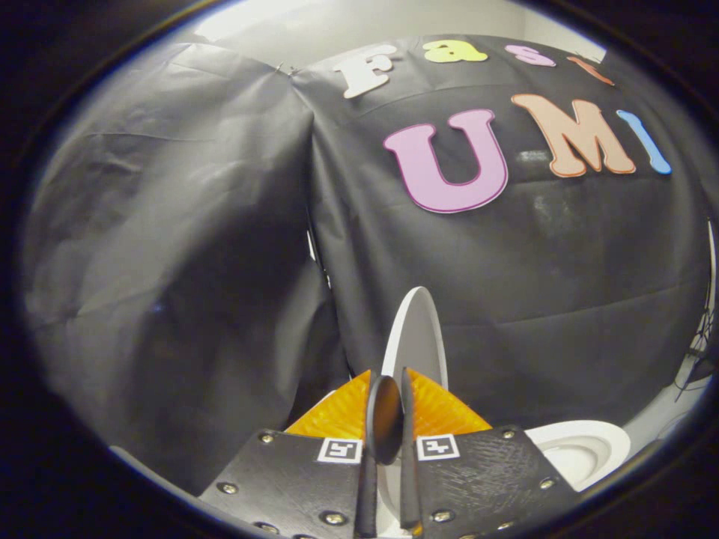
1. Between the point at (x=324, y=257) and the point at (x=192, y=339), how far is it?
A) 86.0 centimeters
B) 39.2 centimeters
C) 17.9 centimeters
B
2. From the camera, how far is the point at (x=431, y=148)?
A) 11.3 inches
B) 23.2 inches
B
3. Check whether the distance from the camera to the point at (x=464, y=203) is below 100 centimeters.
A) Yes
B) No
A
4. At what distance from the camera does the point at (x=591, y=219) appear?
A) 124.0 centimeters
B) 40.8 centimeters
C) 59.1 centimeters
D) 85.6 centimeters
B
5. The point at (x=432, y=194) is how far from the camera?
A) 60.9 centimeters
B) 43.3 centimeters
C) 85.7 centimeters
A
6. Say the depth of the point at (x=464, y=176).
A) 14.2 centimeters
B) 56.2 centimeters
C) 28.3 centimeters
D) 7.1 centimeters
B
